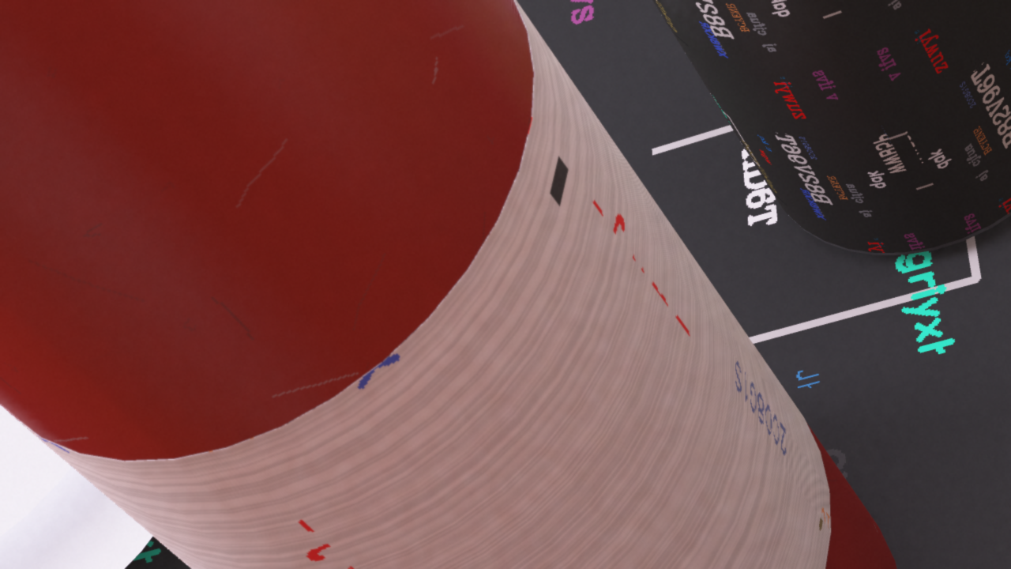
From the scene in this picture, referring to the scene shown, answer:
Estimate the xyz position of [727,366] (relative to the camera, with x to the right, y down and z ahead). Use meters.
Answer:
(0.033, 0.012, 0.360)

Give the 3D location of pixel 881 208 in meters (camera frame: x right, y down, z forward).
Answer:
(0.070, -0.014, 0.448)

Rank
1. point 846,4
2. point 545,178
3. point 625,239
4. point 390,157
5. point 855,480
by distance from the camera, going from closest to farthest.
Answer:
point 390,157
point 545,178
point 625,239
point 846,4
point 855,480

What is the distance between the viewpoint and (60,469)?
529 millimetres

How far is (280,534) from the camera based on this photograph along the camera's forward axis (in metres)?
0.32

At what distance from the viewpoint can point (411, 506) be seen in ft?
1.04

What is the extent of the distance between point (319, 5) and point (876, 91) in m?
0.17

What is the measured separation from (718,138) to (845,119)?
0.08 m

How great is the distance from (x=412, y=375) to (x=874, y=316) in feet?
0.59

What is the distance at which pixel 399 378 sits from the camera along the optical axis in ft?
0.98

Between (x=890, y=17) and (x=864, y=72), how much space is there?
0.01 meters

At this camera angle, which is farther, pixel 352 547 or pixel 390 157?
pixel 352 547

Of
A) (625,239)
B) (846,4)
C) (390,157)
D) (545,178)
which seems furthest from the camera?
(846,4)

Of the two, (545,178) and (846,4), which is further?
(846,4)

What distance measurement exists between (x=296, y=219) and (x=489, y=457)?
5.4 cm

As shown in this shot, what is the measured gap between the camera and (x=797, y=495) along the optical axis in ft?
1.25

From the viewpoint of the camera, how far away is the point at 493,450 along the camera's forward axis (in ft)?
1.04

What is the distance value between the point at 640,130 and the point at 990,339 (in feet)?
0.33

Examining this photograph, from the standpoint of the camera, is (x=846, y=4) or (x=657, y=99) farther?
(x=657, y=99)

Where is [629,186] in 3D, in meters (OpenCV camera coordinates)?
(0.017, -0.014, 0.340)

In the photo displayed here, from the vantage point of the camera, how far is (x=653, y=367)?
33.6cm

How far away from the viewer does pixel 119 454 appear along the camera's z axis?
0.30 m

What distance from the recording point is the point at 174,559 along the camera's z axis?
50.5cm
